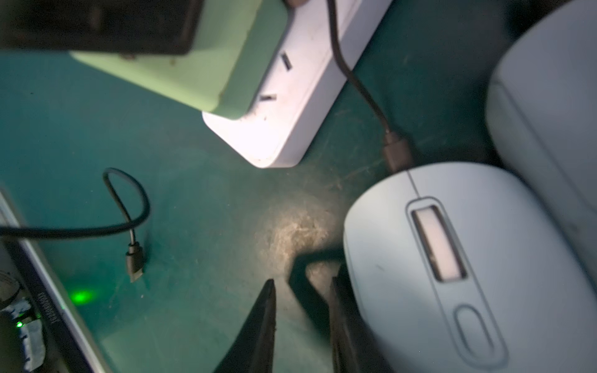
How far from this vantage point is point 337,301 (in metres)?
0.08

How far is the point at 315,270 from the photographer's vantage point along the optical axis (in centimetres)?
10.1

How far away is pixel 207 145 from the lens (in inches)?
4.91

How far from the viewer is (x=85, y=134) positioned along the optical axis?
16.9 centimetres

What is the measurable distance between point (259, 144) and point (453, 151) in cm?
7.7

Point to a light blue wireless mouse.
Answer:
(452, 274)

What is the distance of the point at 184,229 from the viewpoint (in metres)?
0.13

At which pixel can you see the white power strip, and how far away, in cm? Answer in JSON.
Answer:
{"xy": [300, 96], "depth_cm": 7.7}

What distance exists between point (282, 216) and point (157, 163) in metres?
0.10

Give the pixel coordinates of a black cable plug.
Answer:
(397, 151)

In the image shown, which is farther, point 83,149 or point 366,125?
point 83,149

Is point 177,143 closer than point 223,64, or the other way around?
point 223,64

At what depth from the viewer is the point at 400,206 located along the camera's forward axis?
0.06 meters

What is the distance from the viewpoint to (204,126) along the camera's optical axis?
0.412 feet

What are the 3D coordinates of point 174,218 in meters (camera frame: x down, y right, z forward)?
(0.024, -0.079, 0.134)

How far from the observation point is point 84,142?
16.9 centimetres

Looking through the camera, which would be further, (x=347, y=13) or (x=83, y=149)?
(x=83, y=149)

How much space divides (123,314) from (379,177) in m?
0.20

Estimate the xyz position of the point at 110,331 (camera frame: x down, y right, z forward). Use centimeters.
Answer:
(10.7, -14.0, 15.6)
